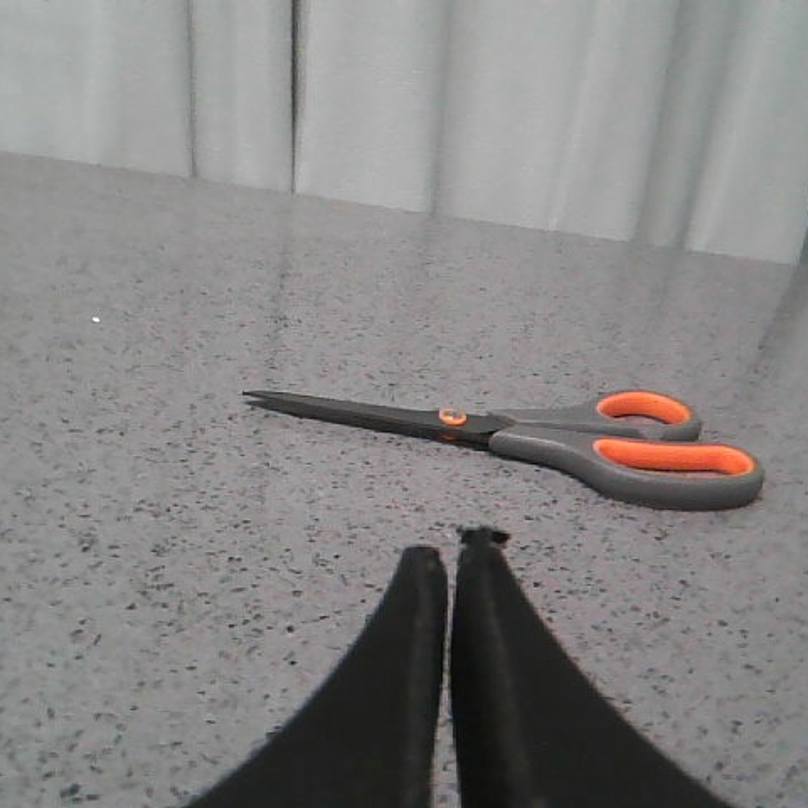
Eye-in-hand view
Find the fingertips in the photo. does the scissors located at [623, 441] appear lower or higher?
The scissors located at [623, 441] is higher in the photo.
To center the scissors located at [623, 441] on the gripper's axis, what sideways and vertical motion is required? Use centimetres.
The gripper should go 6.8 cm to the right and 6.6 cm down.
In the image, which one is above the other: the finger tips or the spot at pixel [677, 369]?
In the image, the spot at pixel [677, 369] is above the finger tips.
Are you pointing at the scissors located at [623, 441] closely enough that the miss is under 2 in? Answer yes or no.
No
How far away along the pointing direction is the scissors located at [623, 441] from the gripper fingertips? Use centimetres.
Estimated 19.2 cm.
